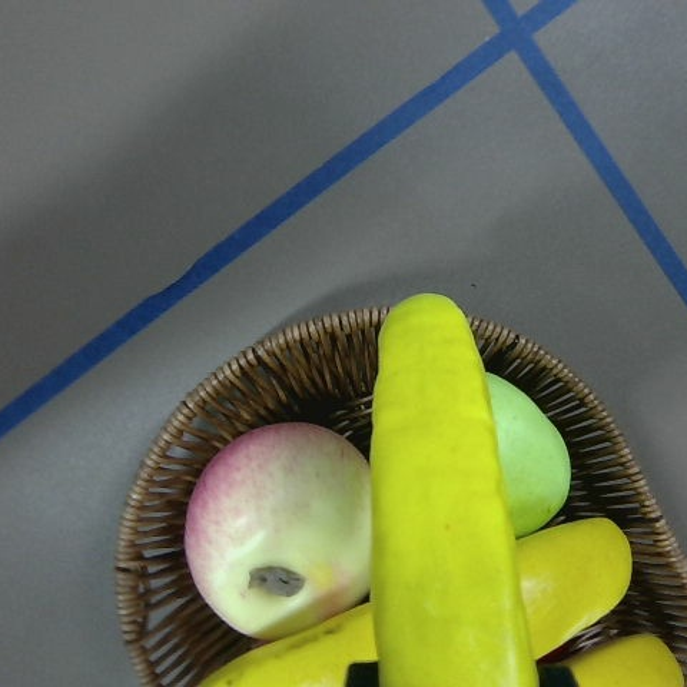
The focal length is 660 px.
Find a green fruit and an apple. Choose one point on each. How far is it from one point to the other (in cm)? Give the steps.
Green fruit: pixel (533, 447), depth ≈ 25.6 cm
Apple: pixel (278, 533), depth ≈ 24.0 cm
Gap across the image ≈ 10.0 cm
Depth gap = 25.6 - 24.0 = 1.6 cm
Total distance = sqrt(gap across the image^2 + depth gap^2) = sqrt(10.0^2 + 1.6^2) = 10.1 cm
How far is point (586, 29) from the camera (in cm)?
30.7
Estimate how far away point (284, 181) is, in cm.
30.3
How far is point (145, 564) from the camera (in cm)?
27.7
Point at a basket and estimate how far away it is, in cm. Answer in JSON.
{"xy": [309, 372], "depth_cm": 28.9}
